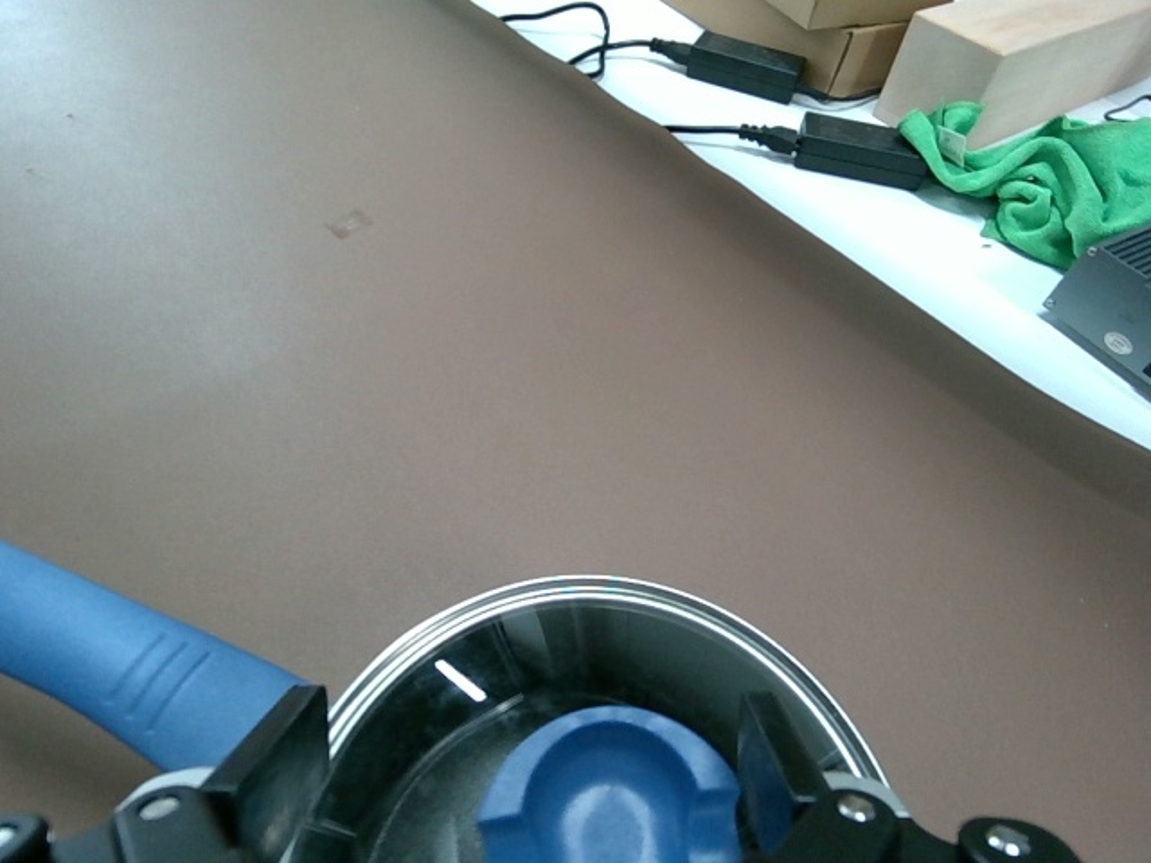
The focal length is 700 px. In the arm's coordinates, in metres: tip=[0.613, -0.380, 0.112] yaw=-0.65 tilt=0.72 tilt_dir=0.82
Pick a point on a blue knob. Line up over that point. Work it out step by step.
Blue knob: at (603, 800)
Spot straight below the gripper: (528, 795)
Error right in the picture: about 0.015 m
Error up in the picture: about -0.021 m
Picture right, in the arm's axes = (cos(yaw), sin(yaw)) = (cos(-0.65), sin(-0.65)) = (0.796, -0.605)
Picture up, in the arm's axes = (-sin(yaw), cos(yaw)) = (0.605, 0.796)
Move = error right * picture right + error up * picture up = 0.015 * (0.796, -0.605) + (-0.021) * (0.605, 0.796) = (-0.001, -0.026) m
Target = tip + move = (0.613, -0.380) + (-0.001, -0.026) = (0.612, -0.406) m
Distance to move = sqrt((-0.001)^2 + (-0.026)^2) = 0.026 m
Lined up already (within 0.02 m)? 0.026 >= 0.02, so no
